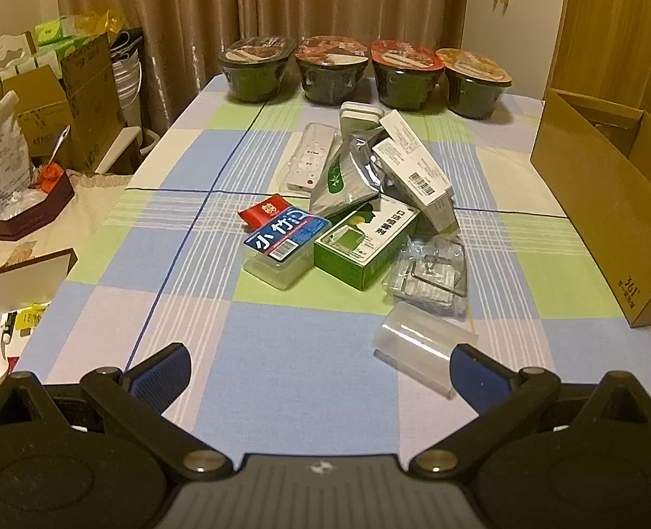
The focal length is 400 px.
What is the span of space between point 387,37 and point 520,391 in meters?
1.673

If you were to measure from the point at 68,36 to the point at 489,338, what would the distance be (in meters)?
1.502

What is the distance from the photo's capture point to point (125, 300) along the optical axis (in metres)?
0.346

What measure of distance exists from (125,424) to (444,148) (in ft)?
1.924

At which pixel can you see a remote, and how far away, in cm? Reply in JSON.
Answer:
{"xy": [308, 162], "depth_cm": 50.0}

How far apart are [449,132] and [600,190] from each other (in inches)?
11.51

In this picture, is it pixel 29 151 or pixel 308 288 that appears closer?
pixel 308 288

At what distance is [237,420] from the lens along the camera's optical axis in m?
0.271

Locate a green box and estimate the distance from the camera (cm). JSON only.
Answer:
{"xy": [367, 242], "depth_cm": 36.7}

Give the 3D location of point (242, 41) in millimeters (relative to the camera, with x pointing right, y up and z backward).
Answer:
(-163, 440, -690)

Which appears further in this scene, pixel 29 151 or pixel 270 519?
pixel 29 151

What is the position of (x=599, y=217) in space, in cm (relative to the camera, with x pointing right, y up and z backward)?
(32.0, 5.2, -38.4)

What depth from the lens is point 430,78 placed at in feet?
1.998

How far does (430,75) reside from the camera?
0.601 meters

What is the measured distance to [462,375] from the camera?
0.123 meters

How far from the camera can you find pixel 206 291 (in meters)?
0.360

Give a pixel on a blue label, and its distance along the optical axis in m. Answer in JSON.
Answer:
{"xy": [284, 250], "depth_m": 0.357}

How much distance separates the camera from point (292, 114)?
637 mm

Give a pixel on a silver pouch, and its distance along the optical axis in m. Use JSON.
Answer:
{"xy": [345, 178], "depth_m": 0.423}

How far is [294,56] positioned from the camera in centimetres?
65.1

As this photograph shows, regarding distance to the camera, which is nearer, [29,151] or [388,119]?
[388,119]
